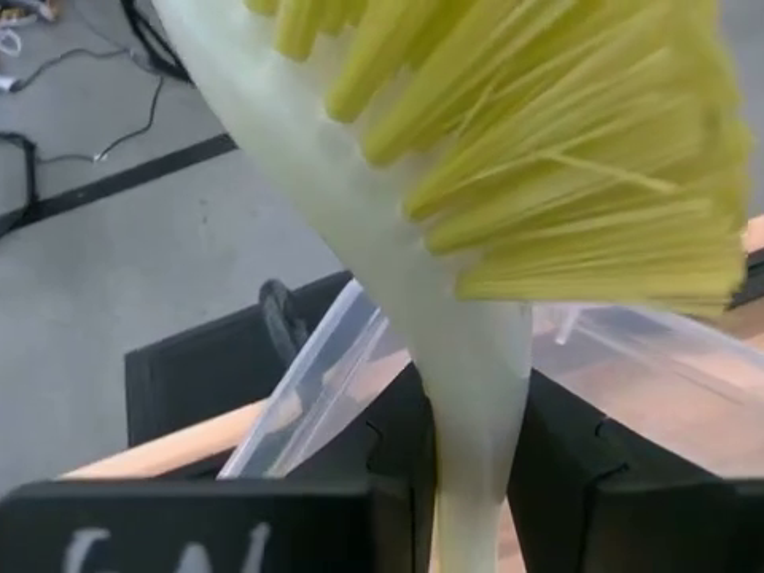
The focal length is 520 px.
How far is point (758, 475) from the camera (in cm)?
23.1
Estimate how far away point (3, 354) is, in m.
1.252
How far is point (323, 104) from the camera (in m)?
0.064
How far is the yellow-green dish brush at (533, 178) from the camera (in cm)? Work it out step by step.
Actual size ≈ 4.9 cm
Endpoints: (351, 271), (730, 79)
Size in the image = sqrt((730 - 351)^2 + (271 - 79)^2) = 425 px
Distance from the camera = focal length * actual size / size in the image = 520 * 4.9 / 425 = 6.0 cm
